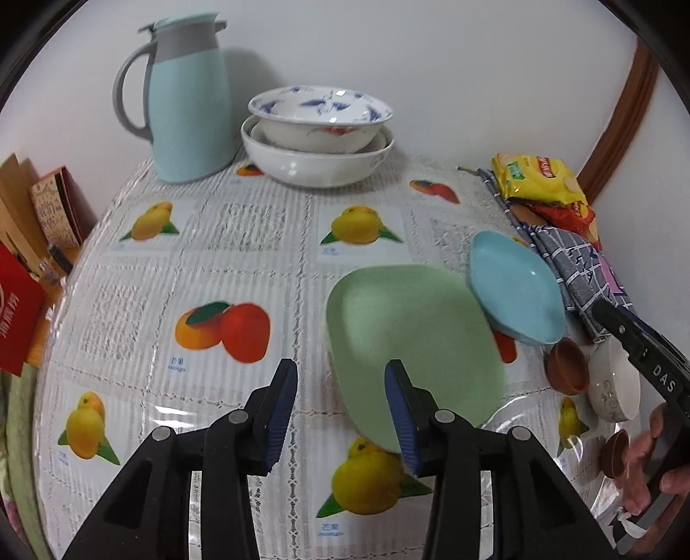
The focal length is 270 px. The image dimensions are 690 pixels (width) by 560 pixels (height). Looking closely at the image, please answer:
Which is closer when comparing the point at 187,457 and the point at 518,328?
the point at 187,457

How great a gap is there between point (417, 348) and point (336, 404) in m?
0.077

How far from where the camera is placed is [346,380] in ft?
0.551

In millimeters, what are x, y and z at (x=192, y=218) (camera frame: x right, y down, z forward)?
(-169, -92, 258)

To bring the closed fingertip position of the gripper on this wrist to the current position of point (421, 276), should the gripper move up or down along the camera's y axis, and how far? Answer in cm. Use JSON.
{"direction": "up", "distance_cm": 5.5}

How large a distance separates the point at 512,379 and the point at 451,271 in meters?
0.134

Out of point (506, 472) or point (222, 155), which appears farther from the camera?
point (222, 155)

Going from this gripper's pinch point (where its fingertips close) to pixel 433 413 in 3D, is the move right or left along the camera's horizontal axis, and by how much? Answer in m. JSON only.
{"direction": "right", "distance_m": 0.031}

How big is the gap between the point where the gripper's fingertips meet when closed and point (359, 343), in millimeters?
66

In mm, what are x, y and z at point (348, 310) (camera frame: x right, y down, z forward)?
(6, 8, 203)

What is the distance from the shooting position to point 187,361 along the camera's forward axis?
7.16 inches

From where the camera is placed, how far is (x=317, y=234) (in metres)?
0.266

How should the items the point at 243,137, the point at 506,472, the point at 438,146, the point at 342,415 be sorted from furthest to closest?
1. the point at 438,146
2. the point at 243,137
3. the point at 342,415
4. the point at 506,472

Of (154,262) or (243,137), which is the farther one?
(243,137)

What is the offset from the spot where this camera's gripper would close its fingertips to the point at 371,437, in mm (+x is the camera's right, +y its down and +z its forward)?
(19, 48, 14)

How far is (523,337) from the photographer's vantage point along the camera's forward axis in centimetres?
22.0

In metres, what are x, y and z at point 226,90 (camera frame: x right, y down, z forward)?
(-0.150, -0.275, 0.242)

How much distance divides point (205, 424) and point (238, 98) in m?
0.449

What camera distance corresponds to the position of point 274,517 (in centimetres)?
13.2

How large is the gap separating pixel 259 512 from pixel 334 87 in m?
0.521

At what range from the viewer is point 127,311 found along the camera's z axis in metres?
0.190

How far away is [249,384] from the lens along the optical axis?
18.3 centimetres

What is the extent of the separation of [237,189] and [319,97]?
195 millimetres

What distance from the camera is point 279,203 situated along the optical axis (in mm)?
286

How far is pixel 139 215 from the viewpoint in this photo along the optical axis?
9.91 inches

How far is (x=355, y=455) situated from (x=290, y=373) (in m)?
0.105

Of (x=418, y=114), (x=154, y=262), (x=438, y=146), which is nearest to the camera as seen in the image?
(x=154, y=262)
